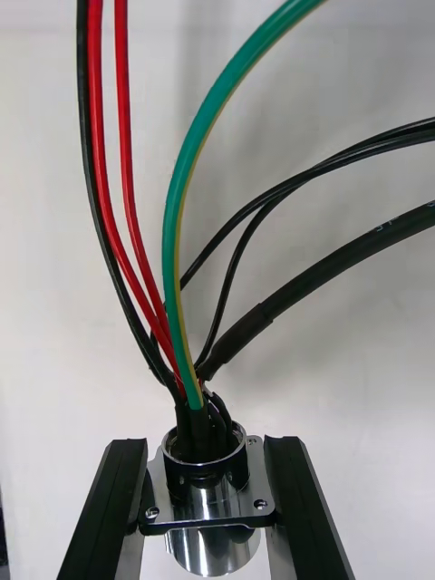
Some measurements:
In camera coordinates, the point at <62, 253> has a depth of 5.1 inches.
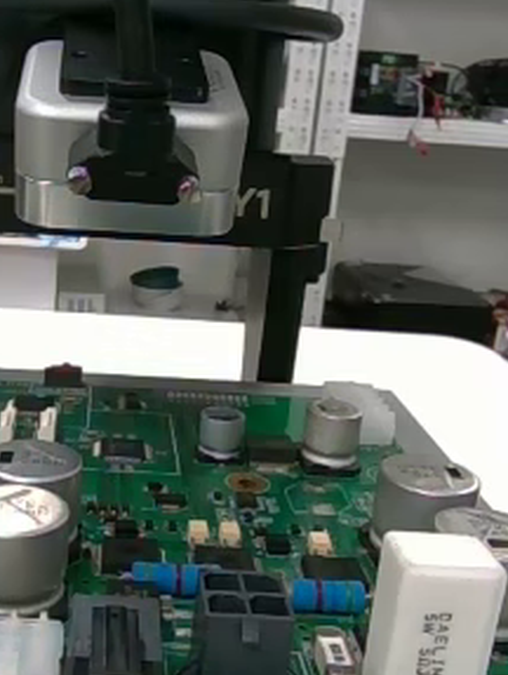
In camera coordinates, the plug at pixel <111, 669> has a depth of 4.5 inches.
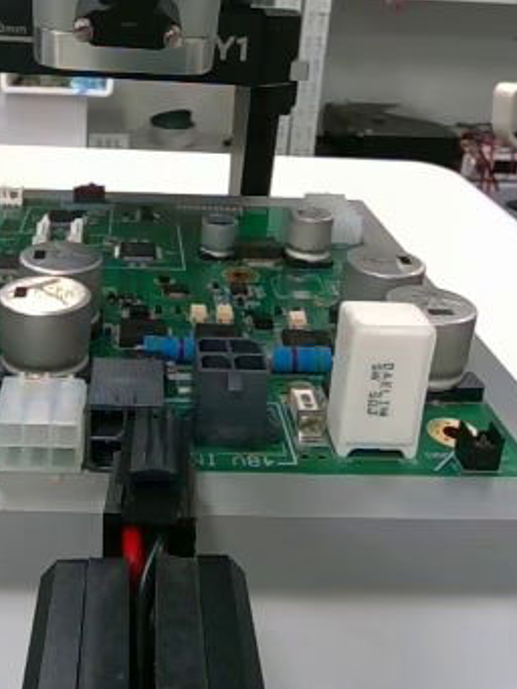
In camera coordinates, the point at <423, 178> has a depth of 33.9 inches.
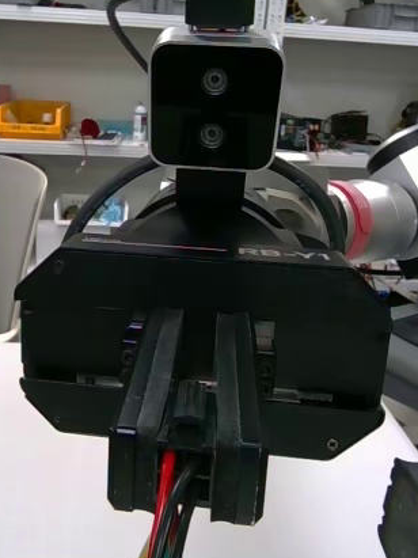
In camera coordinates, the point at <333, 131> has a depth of 121.7 inches.
